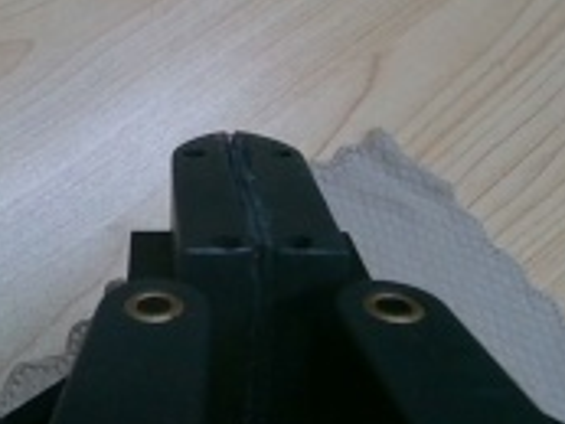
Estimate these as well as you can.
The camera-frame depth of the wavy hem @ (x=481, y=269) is 201mm.
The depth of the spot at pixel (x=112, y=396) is 60mm.
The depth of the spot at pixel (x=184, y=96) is 191mm.
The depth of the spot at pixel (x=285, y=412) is 88mm.
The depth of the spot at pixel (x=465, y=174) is 213mm.
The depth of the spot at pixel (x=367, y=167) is 201mm.
